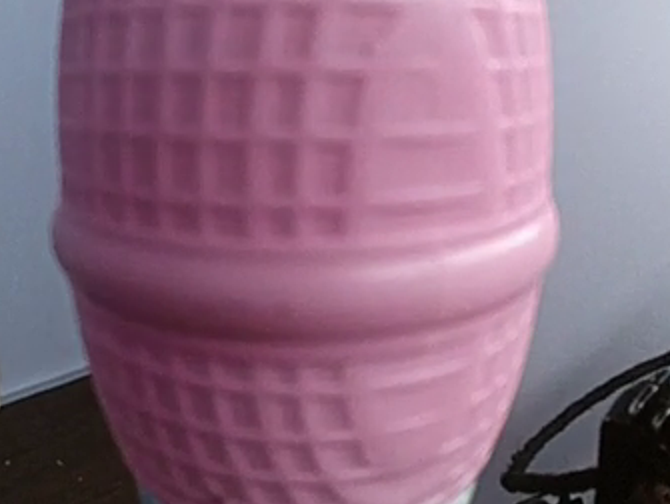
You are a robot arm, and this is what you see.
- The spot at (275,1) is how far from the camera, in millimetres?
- 38 mm
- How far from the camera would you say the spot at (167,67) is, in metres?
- 0.040 m
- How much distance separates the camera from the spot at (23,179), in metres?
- 0.730 m
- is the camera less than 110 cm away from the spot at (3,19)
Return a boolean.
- true
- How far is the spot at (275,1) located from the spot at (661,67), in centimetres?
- 71.4 cm
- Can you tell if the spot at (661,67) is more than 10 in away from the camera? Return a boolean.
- true
